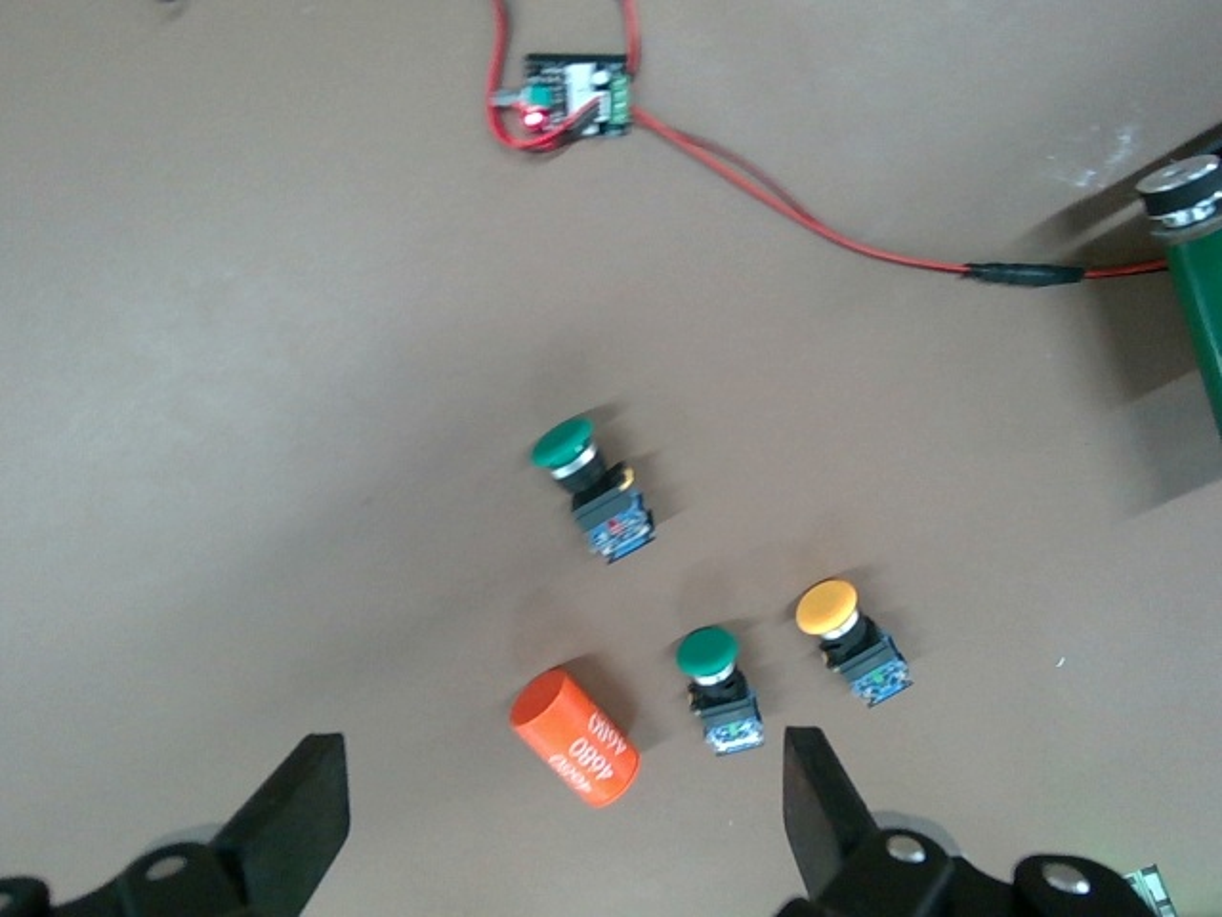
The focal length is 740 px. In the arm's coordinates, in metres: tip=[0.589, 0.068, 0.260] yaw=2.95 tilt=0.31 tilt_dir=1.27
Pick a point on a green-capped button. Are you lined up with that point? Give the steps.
Green-capped button: pixel (566, 440)
Spot straight below the gripper: (613, 392)
Offset right in the image ~ -0.024 m
Offset up in the image ~ -0.018 m
Image right, in the arm's axes = (cos(yaw), sin(yaw)) = (cos(2.95), sin(2.95)) = (-0.982, 0.190)
Image up, in the arm's axes = (-sin(yaw), cos(yaw)) = (-0.190, -0.982)
Move = offset right * image right + offset up * image up = -0.024 * (-0.982, 0.190) + (-0.018) * (-0.190, -0.982) = (0.027, 0.013) m
Goal = tip + move = (0.589, 0.068) + (0.027, 0.013) = (0.616, 0.081) m
Distance to move = sqrt(0.027**2 + 0.013**2) = 0.030 m
Lined up (within 0.02 m)? 0.030 >= 0.02, so no
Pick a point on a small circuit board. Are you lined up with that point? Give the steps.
Small circuit board: pixel (562, 81)
Spot straight below the gripper: (613, 392)
Offset right in the image ~ -0.021 m
Offset up in the image ~ 0.156 m
Image right, in the arm's axes = (cos(yaw), sin(yaw)) = (cos(2.95), sin(2.95)) = (-0.982, 0.190)
Image up, in the arm's axes = (-sin(yaw), cos(yaw)) = (-0.190, -0.982)
Move = offset right * image right + offset up * image up = -0.021 * (-0.982, 0.190) + 0.156 * (-0.190, -0.982) = (-0.009, -0.157) m
Goal = tip + move = (0.589, 0.068) + (-0.009, -0.157) = (0.580, -0.089) m
Distance to move = sqrt((-0.009)**2 + (-0.157)**2) = 0.157 m
Lined up (within 0.02 m)? 0.157 >= 0.02, so no
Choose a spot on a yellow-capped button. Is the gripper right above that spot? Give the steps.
Yellow-capped button: pixel (829, 602)
Spot straight below the gripper: (613, 392)
Offset right in the image ~ 0.127 m
Offset up in the image ~ -0.124 m
Image right, in the arm's axes = (cos(yaw), sin(yaw)) = (cos(2.95), sin(2.95)) = (-0.982, 0.190)
Image up, in the arm's axes = (-sin(yaw), cos(yaw)) = (-0.190, -0.982)
Move = offset right * image right + offset up * image up = 0.127 * (-0.982, 0.190) + (-0.124) * (-0.190, -0.982) = (-0.101, 0.146) m
Goal = tip + move = (0.589, 0.068) + (-0.101, 0.146) = (0.488, 0.214) m
Distance to move = sqrt((-0.101)**2 + 0.146**2) = 0.178 m
Lined up (within 0.02 m)? 0.178 >= 0.02, so no
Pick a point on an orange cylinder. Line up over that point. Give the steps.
Orange cylinder: pixel (558, 721)
Spot straight below the gripper: (613, 392)
Offset right in the image ~ -0.035 m
Offset up in the image ~ -0.193 m
Image right, in the arm's axes = (cos(yaw), sin(yaw)) = (cos(2.95), sin(2.95)) = (-0.982, 0.190)
Image up, in the arm's axes = (-sin(yaw), cos(yaw)) = (-0.190, -0.982)
Move = offset right * image right + offset up * image up = -0.035 * (-0.982, 0.190) + (-0.193) * (-0.190, -0.982) = (0.071, 0.183) m
Goal = tip + move = (0.589, 0.068) + (0.071, 0.183) = (0.660, 0.251) m
Distance to move = sqrt(0.071**2 + 0.183**2) = 0.196 m
Lined up already (within 0.02 m)? 0.196 >= 0.02, so no
